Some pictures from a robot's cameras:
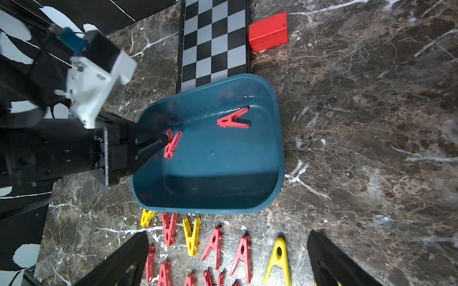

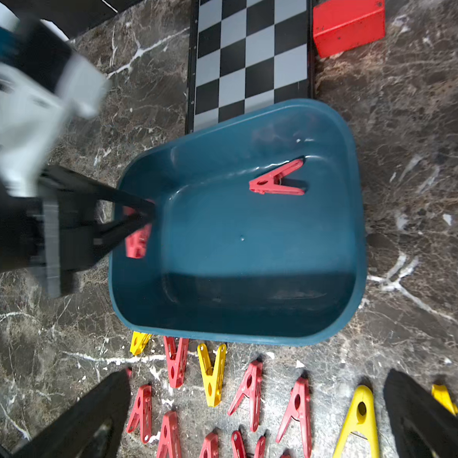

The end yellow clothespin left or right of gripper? right
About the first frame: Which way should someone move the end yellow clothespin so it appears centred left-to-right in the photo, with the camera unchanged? right
